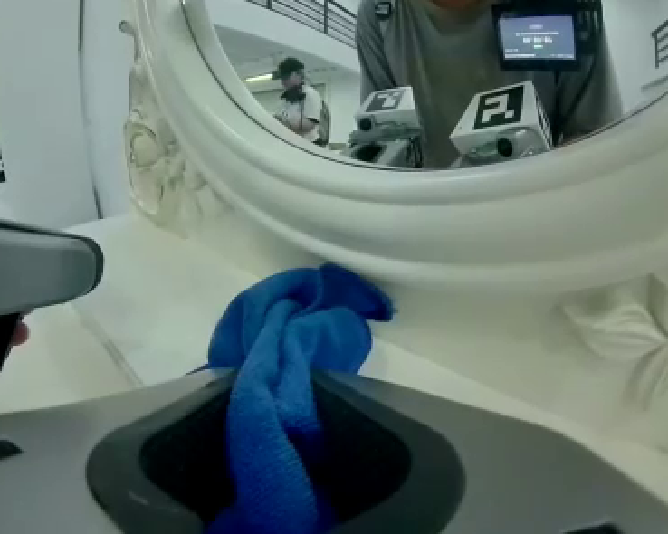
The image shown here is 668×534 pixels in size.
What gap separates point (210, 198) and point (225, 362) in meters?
0.203

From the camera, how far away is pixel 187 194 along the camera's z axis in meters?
0.286

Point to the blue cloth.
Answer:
(297,310)

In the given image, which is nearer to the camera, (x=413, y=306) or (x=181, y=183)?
(x=413, y=306)

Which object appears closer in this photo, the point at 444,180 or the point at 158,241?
the point at 444,180

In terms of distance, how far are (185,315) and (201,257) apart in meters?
0.105

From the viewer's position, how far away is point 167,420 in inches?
2.41

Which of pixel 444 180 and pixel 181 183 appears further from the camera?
pixel 181 183

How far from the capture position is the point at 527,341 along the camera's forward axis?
0.146m

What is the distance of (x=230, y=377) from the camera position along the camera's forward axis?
0.307ft

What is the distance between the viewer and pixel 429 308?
17.3cm

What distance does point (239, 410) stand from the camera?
8.5 centimetres

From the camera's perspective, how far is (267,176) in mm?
195

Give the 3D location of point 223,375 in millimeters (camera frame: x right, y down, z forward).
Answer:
(-39, 41, 94)

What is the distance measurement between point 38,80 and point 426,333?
40.15 inches

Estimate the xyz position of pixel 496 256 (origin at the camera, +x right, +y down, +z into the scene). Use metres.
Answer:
(0.083, -0.004, 0.135)

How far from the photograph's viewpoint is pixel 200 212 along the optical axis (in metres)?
0.282

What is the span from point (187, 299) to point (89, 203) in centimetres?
78.1
